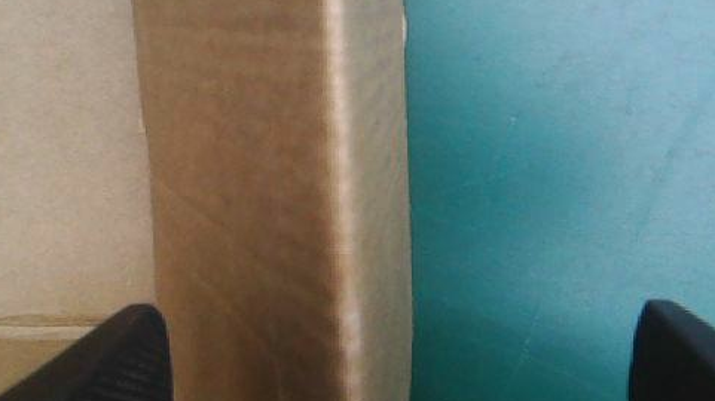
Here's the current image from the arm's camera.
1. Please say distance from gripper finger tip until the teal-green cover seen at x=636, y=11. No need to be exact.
about 4 inches
